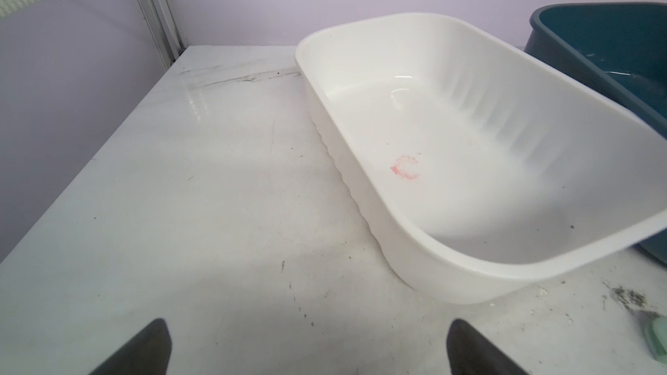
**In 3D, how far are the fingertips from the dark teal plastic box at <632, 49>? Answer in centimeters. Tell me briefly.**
Something like 39.3 cm.

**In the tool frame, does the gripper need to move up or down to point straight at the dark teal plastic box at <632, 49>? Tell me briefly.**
Go up.

